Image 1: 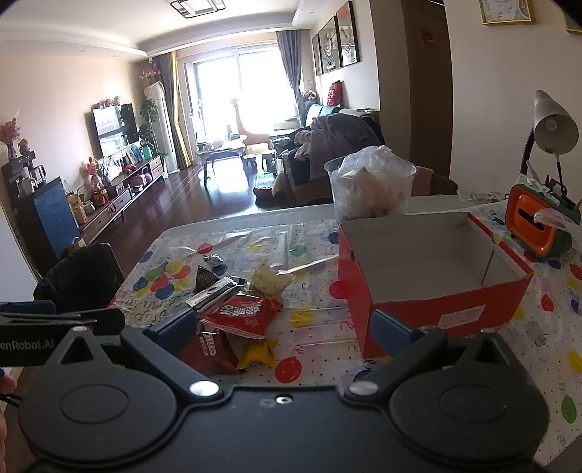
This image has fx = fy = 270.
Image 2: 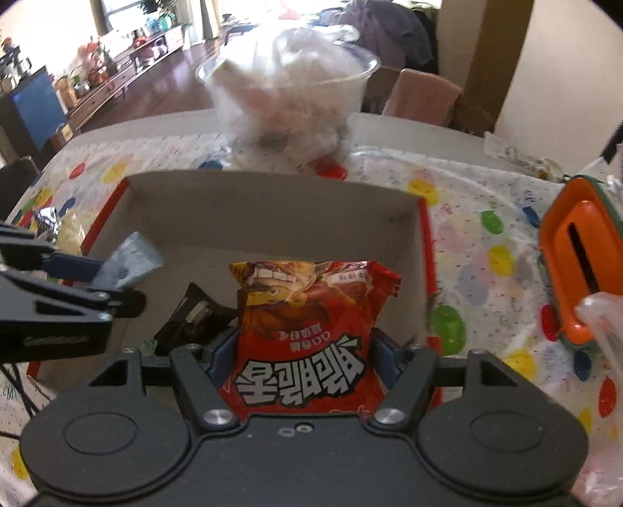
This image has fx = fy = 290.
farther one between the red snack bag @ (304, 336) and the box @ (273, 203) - The box
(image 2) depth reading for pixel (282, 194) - 0.24m
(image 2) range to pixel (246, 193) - 0.25m
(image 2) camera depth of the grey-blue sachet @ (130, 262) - 0.17m
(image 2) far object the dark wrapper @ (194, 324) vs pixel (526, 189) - Pixel (526, 189)
